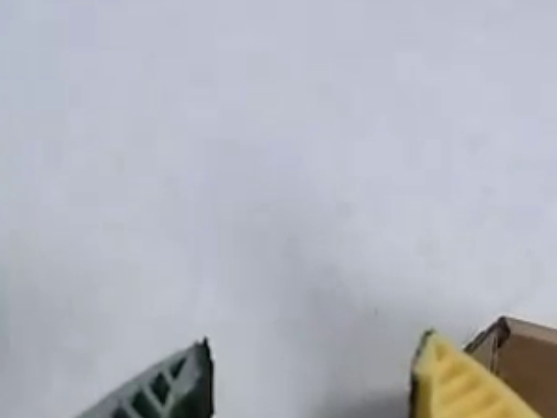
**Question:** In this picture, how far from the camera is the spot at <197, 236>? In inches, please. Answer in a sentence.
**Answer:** From the lens, the spot at <197, 236> is about 10.7 inches away.

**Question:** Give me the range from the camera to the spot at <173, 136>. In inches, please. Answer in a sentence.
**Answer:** The distance between the lens and the spot at <173, 136> is 11.5 inches.

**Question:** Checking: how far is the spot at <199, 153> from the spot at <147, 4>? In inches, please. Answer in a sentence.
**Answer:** The spot at <199, 153> and the spot at <147, 4> are 2.8 inches apart.

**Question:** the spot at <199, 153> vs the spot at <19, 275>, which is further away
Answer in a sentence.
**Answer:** Depth comparison of the spot at <199, 153> and the spot at <19, 275>: the farther is the spot at <199, 153>.

